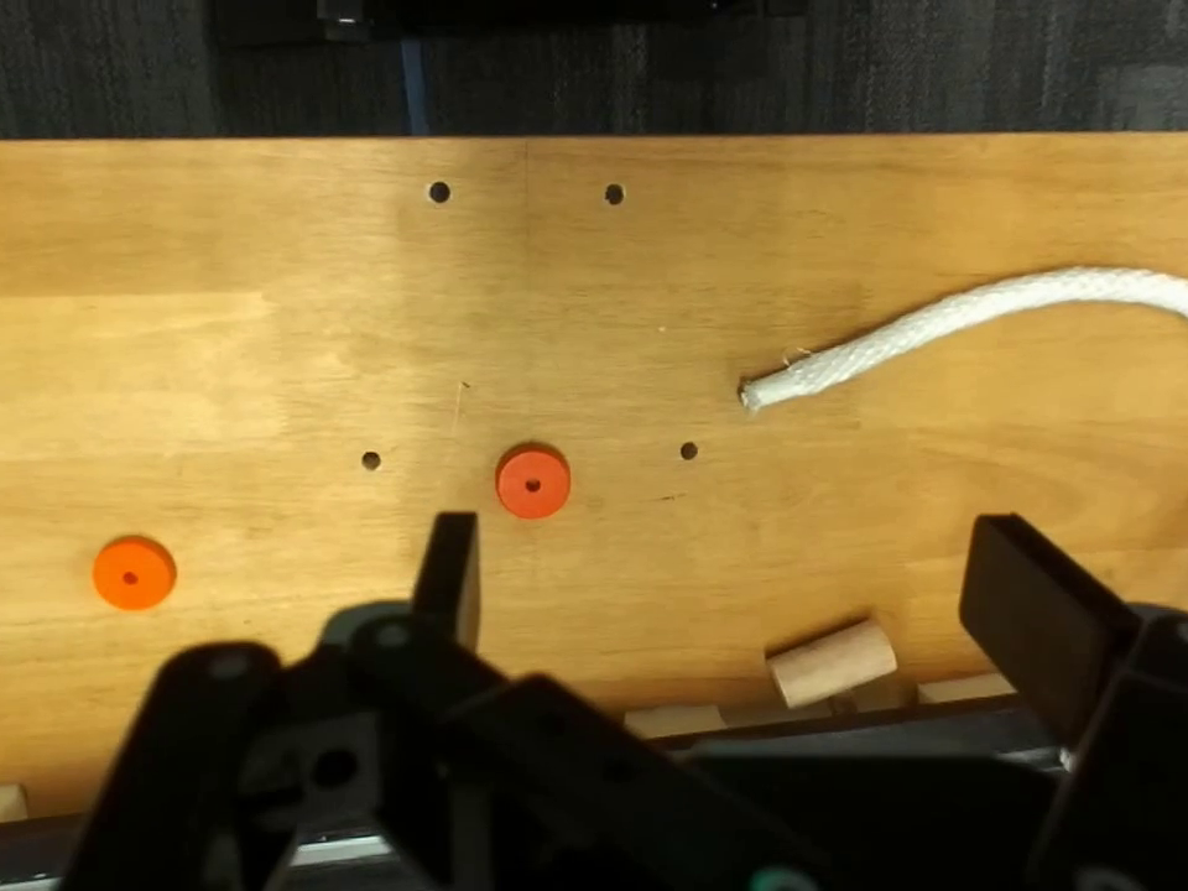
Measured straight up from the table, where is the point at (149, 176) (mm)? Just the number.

0

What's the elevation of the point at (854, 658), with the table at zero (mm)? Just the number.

18

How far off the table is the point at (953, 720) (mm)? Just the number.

56

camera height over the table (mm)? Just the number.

436

